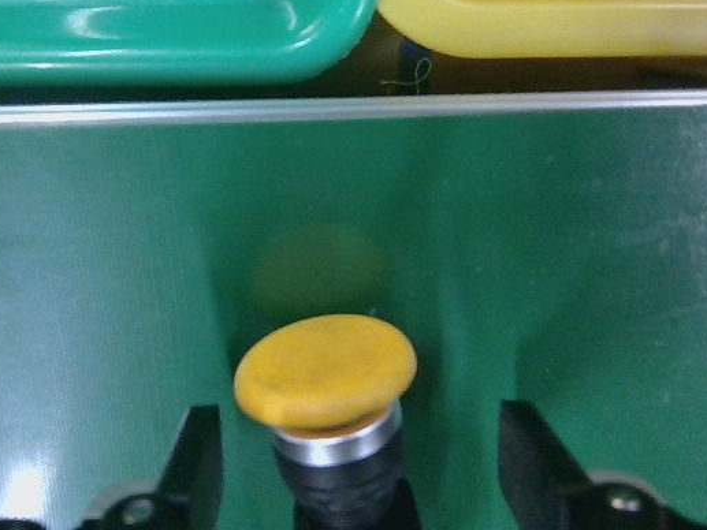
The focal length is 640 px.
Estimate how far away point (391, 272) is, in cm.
15.0
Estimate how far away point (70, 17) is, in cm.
18.7
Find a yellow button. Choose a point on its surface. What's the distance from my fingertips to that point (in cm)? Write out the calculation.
Where the fingertips would meet: pixel (357, 431), depth ≈ 16.0 cm
Yellow button: pixel (330, 372), depth ≈ 13.7 cm
Ahead = object depth - fingertip depth = 13.7 - 16.0 = -2.3 cm
Right of the fingertips ≈ -0.8 cm
Down from the fingertips ≈ -2.1 cm
Straight-line distance = √(ahead² + right² + down²) = √((-2.3)² + (-0.8)² + (-2.1)²) = 3.2 cm
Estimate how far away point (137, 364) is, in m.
0.155
